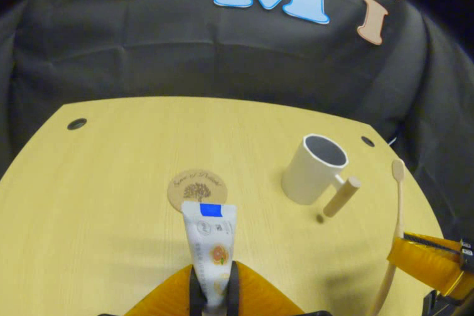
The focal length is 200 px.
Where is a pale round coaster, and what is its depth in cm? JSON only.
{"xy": [196, 185], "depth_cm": 33.8}
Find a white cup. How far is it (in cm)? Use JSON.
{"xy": [318, 163], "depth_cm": 27.0}
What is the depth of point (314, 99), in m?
0.71
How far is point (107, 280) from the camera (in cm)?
21.5
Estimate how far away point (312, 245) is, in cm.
28.6
